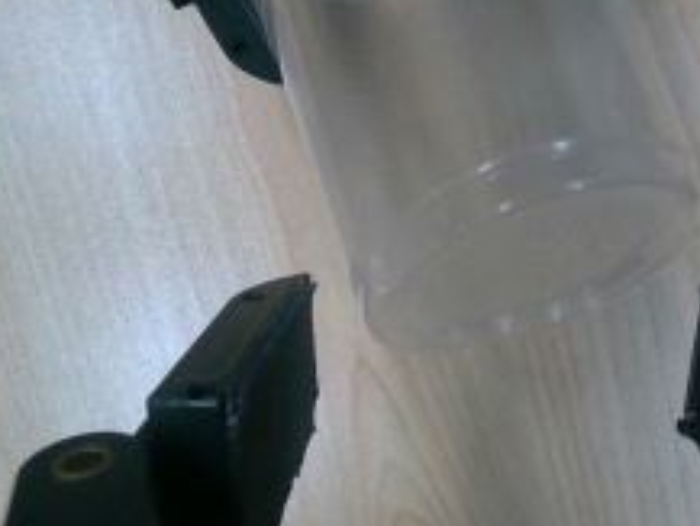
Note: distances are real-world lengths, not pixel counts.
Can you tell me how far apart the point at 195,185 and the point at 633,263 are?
0.133m

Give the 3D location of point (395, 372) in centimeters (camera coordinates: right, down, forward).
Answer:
(1.3, 3.1, 20.0)

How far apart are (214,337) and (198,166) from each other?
0.126 metres

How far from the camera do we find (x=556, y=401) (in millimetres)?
198

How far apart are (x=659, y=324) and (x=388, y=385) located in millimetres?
82

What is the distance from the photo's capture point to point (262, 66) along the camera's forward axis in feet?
0.430

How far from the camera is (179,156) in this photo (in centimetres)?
20.3

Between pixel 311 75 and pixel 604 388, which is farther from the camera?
pixel 604 388

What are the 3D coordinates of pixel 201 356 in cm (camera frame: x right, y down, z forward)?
(-1.6, 1.1, 8.0)

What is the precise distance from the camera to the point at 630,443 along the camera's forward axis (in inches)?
7.76

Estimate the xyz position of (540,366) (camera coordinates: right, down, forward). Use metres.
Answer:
(0.056, 0.030, 0.198)

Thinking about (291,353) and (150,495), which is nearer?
(150,495)

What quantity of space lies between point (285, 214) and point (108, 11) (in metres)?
0.073

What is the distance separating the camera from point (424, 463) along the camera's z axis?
19.9 centimetres

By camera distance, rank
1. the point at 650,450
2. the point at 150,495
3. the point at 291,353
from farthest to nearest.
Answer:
the point at 650,450 > the point at 291,353 > the point at 150,495

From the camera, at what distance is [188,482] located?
0.073 meters

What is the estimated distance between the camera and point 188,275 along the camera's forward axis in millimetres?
202

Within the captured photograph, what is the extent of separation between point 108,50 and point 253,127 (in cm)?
4.4

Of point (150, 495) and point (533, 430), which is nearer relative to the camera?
point (150, 495)

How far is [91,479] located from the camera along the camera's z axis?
6.6 centimetres

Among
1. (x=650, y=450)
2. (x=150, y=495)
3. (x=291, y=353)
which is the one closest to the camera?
(x=150, y=495)

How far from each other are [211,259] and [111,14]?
0.237 ft

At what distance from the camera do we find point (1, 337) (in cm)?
20.4
